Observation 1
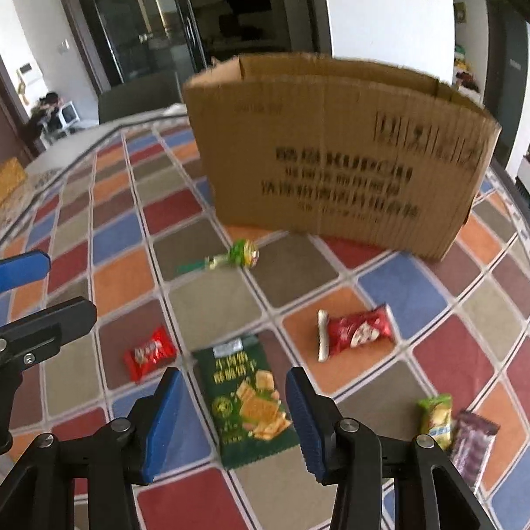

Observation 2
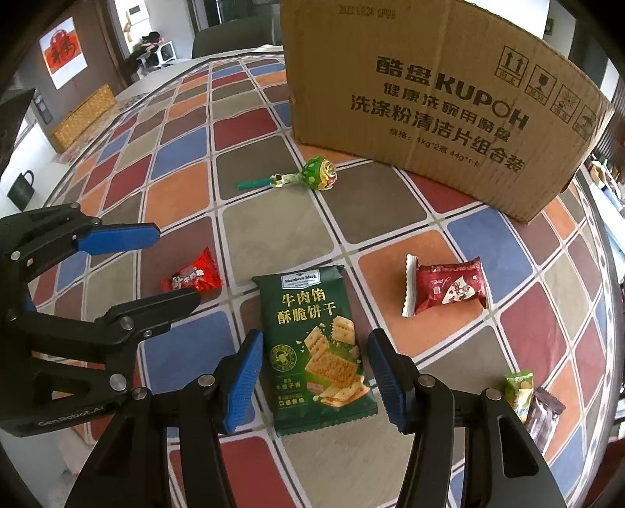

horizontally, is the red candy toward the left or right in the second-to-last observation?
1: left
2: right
2
